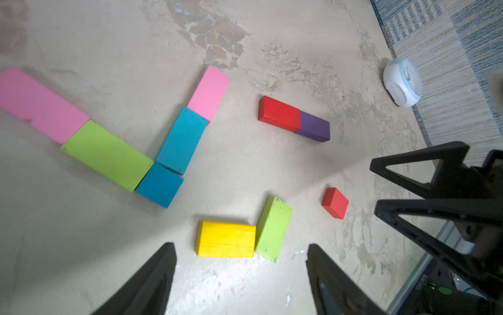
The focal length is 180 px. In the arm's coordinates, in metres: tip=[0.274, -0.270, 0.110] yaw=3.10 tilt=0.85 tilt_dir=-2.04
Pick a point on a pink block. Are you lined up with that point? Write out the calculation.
Pink block: pixel (38, 105)
Spot straight below the gripper: (206, 233)
Gap right in the picture ≈ -0.134 m
Gap up in the picture ≈ 0.091 m
Picture right, in the arm's axes = (cos(yaw), sin(yaw)) = (cos(3.10), sin(3.10)) = (-0.999, 0.042)
Picture up, in the arm's axes = (-sin(yaw), cos(yaw)) = (-0.042, -0.999)
Move = gap right × picture right + gap up × picture up = -0.134 × (-0.999, 0.042) + 0.091 × (-0.042, -0.999) = (0.130, -0.097) m
Goal = tip + move = (0.274, -0.270) + (0.130, -0.097) = (0.404, -0.367) m
Length of the move = √(0.130² + (-0.097)²) = 0.162 m
Lined up (within 0.02 m)? 0.162 ≥ 0.02, so no
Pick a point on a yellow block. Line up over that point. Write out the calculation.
Yellow block: pixel (225, 239)
Spot straight below the gripper: (206, 233)
Gap right in the picture ≈ 0.019 m
Gap up in the picture ≈ -0.006 m
Picture right, in the arm's axes = (cos(yaw), sin(yaw)) = (cos(3.10), sin(3.10)) = (-0.999, 0.042)
Picture up, in the arm's axes = (-sin(yaw), cos(yaw)) = (-0.042, -0.999)
Move = gap right × picture right + gap up × picture up = 0.019 × (-0.999, 0.042) + (-0.006) × (-0.042, -0.999) = (-0.019, 0.007) m
Goal = tip + move = (0.274, -0.270) + (-0.019, 0.007) = (0.255, -0.263) m
Length of the move = √((-0.019)² + 0.007²) = 0.02025 m
Already lined up (within 0.02 m)? 0.02025 ≥ 0.02, so no
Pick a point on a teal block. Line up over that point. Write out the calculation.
Teal block: pixel (181, 140)
Spot straight below the gripper: (206, 233)
Gap right in the picture ≈ -0.030 m
Gap up in the picture ≈ 0.081 m
Picture right, in the arm's axes = (cos(yaw), sin(yaw)) = (cos(3.10), sin(3.10)) = (-0.999, 0.042)
Picture up, in the arm's axes = (-sin(yaw), cos(yaw)) = (-0.042, -0.999)
Move = gap right × picture right + gap up × picture up = -0.030 × (-0.999, 0.042) + 0.081 × (-0.042, -0.999) = (0.027, -0.082) m
Goal = tip + move = (0.274, -0.270) + (0.027, -0.082) = (0.301, -0.352) m
Length of the move = √(0.027² + (-0.082)²) = 0.086 m
Already lined up (within 0.02 m)? 0.086 ≥ 0.02, so no
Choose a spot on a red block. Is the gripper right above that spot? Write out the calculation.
Red block: pixel (279, 113)
Spot straight below the gripper: (206, 233)
Gap right in the picture ≈ 0.088 m
Gap up in the picture ≈ 0.134 m
Picture right, in the arm's axes = (cos(yaw), sin(yaw)) = (cos(3.10), sin(3.10)) = (-0.999, 0.042)
Picture up, in the arm's axes = (-sin(yaw), cos(yaw)) = (-0.042, -0.999)
Move = gap right × picture right + gap up × picture up = 0.088 × (-0.999, 0.042) + 0.134 × (-0.042, -0.999) = (-0.094, -0.130) m
Goal = tip + move = (0.274, -0.270) + (-0.094, -0.130) = (0.180, -0.400) m
Length of the move = √((-0.094)² + (-0.130)²) = 0.160 m
Lined up (within 0.02 m)? 0.160 ≥ 0.02, so no
